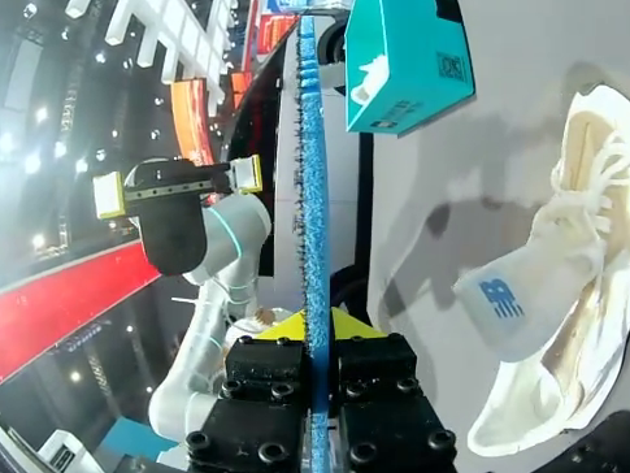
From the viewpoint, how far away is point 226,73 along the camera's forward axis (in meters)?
5.39

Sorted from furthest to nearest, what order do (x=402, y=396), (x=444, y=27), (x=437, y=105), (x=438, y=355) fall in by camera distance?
1. (x=438, y=355)
2. (x=437, y=105)
3. (x=444, y=27)
4. (x=402, y=396)

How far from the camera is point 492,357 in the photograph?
287 millimetres

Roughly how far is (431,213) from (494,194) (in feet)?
0.65

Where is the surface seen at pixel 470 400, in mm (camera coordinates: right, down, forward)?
(234, 257, 316)

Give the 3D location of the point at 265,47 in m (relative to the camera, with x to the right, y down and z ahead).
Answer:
(-1.143, -4.254, 5.106)

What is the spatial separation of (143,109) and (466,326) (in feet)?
21.45

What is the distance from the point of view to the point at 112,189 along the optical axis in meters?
0.12

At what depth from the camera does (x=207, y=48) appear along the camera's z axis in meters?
5.24

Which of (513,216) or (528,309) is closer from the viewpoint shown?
(528,309)

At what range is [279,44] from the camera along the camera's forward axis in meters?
2.34

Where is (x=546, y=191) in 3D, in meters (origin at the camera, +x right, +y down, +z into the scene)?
(0.240, -0.040, 0.208)

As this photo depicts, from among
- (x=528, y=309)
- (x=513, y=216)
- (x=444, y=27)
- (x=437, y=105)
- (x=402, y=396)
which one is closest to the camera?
(x=402, y=396)

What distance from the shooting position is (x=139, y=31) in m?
3.87

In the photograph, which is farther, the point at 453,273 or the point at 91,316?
the point at 91,316

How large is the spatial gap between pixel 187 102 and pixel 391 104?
6.04 metres

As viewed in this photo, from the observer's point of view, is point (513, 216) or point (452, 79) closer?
point (513, 216)

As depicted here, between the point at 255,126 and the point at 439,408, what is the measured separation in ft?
8.75

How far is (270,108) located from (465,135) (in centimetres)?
248.5

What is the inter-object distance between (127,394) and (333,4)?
30.065ft

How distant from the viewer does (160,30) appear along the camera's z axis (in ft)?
14.19

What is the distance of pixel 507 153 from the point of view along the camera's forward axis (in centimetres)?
26.8

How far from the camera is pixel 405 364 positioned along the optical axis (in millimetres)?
77
